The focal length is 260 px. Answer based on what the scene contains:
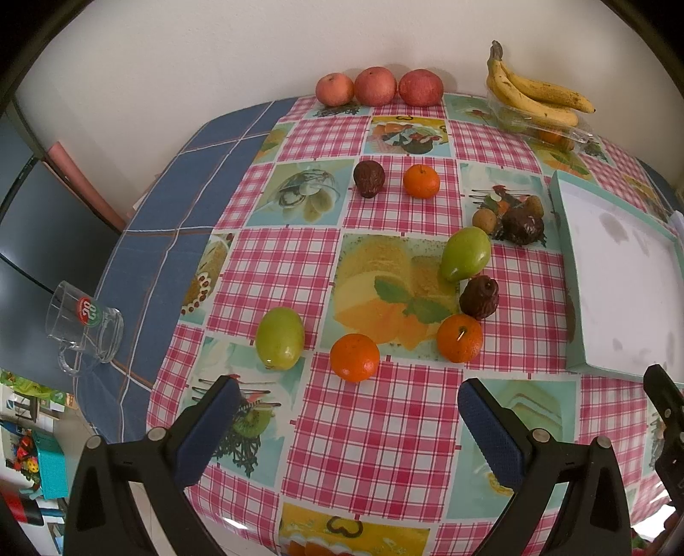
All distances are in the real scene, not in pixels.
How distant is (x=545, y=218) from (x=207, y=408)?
336 mm

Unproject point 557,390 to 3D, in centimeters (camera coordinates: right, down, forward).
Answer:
(17.8, 7.6, 16.0)

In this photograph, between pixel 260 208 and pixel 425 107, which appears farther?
pixel 425 107

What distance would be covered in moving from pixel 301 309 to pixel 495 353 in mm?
170

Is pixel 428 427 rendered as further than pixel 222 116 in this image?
No

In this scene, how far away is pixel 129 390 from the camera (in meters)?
0.228

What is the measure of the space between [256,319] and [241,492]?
0.523ft

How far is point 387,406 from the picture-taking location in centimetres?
18.4

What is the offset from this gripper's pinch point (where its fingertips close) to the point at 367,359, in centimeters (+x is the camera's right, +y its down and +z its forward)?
(1.5, 0.6, 4.8)

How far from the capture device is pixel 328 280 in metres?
0.237

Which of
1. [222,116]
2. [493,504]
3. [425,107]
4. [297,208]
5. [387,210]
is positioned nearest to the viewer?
[493,504]

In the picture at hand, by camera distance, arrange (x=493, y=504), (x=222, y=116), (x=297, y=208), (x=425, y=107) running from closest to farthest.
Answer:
(x=493, y=504), (x=297, y=208), (x=425, y=107), (x=222, y=116)

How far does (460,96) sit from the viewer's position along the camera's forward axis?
1.149 ft

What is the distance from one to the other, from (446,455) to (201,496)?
0.216 m

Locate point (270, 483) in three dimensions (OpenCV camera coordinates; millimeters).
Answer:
(-60, 144, 164)

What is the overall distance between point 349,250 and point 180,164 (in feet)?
1.511

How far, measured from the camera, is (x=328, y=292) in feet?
0.764

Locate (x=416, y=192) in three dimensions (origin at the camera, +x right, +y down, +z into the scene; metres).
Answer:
(0.071, -0.110, 0.246)

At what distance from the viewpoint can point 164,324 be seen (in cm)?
25.4

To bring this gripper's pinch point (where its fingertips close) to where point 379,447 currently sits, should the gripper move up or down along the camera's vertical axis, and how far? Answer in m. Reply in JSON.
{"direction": "down", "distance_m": 0.072}

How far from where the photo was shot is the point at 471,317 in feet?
0.590

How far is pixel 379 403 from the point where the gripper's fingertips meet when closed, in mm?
75

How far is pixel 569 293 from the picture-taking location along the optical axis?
0.175 meters

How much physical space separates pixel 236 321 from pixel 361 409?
0.143 metres

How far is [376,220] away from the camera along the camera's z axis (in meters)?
0.255

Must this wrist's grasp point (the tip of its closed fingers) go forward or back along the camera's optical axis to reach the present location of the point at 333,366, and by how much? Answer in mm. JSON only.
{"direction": "forward", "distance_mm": 53}

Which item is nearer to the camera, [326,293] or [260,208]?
[326,293]
